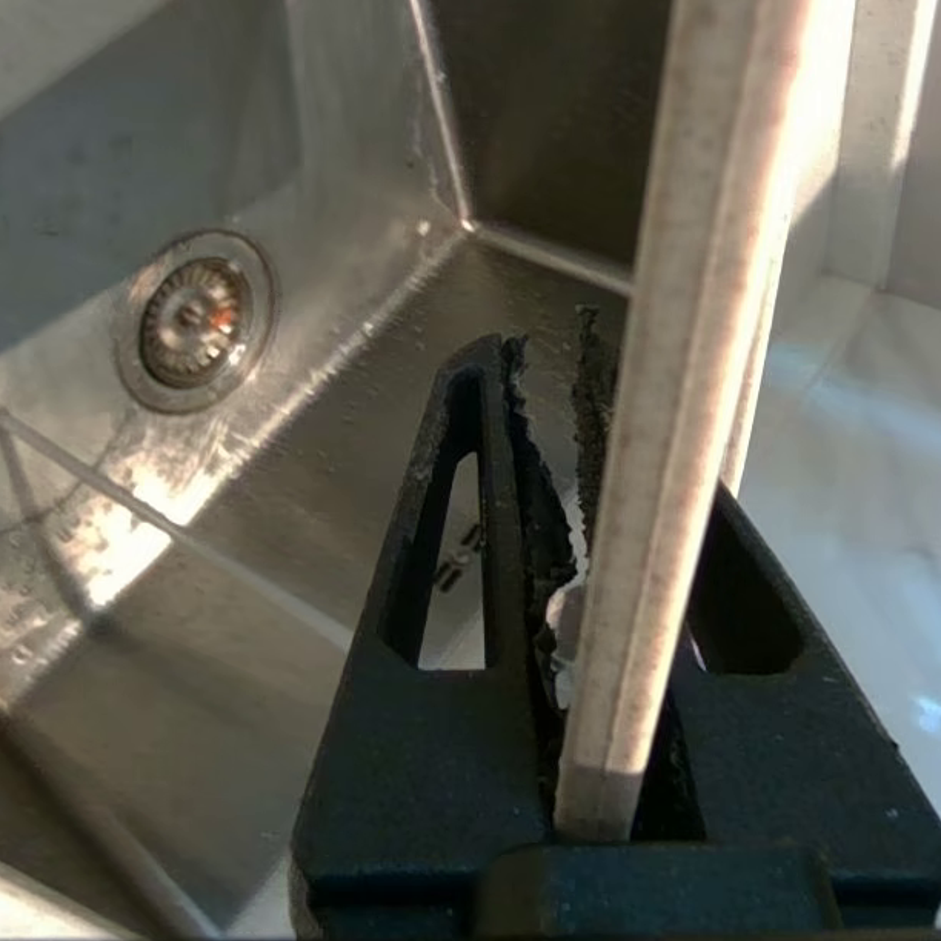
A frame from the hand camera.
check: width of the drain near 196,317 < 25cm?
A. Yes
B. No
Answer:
A.
